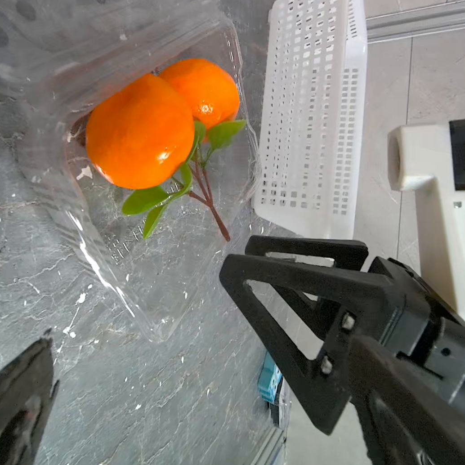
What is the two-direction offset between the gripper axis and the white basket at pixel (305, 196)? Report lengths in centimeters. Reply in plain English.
To center the white basket at pixel (305, 196) on the tool axis, the gripper moves 11.3 centimeters right and 7.0 centimeters down.
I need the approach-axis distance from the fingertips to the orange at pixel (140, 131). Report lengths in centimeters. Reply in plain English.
The axial distance from the jaws to the orange at pixel (140, 131) is 8.4 centimeters.
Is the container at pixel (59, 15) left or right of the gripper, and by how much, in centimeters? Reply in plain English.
Compared with the fingertips, the container at pixel (59, 15) sits off to the side by 7.8 centimeters left.
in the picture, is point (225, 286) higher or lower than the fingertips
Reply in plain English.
Point (225, 286) is higher in the picture.
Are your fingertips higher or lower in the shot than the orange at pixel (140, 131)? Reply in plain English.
The fingertips are lower in the shot.
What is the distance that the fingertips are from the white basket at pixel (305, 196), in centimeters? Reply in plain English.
The white basket at pixel (305, 196) lies roughly 26.9 centimeters from the fingertips.
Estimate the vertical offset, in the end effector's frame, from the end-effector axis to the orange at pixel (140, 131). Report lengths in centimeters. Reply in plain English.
For the arm to point straight at the orange at pixel (140, 131), its up/down shift in gripper coordinates is 4.5 centimeters up.
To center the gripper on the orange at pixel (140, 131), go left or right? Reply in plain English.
Aligning the TCP with the orange at pixel (140, 131) requires a shift to the left.
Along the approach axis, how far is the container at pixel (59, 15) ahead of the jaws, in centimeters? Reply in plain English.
Moving straight along its axis, the tool tip reaches the level of the container at pixel (59, 15) after 12.4 centimeters.
